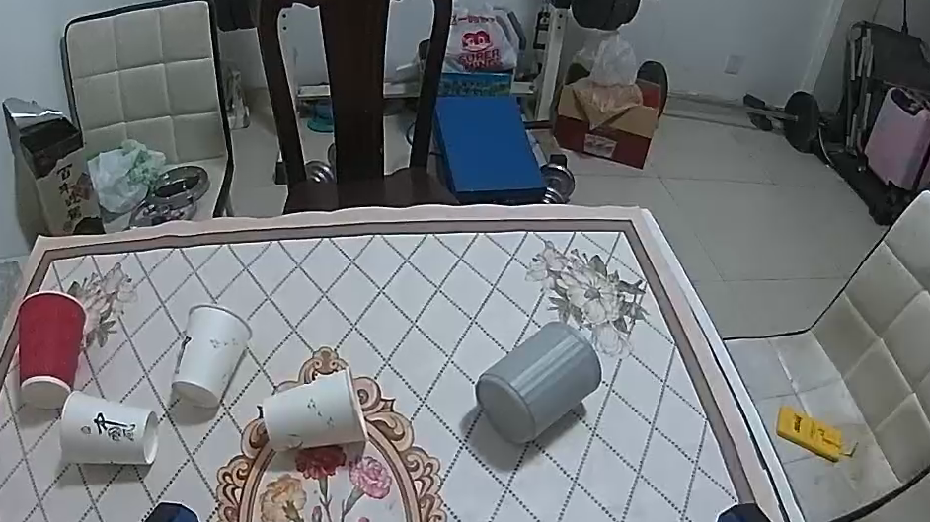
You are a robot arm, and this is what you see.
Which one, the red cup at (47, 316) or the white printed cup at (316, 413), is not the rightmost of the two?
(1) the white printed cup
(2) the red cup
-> (2) the red cup
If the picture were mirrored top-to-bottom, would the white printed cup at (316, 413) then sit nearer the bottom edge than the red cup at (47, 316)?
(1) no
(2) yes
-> (1) no
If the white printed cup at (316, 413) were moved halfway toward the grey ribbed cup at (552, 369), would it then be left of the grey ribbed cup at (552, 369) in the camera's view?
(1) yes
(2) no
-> (1) yes
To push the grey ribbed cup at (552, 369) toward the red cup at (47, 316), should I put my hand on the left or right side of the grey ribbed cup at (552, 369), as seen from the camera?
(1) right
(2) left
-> (1) right
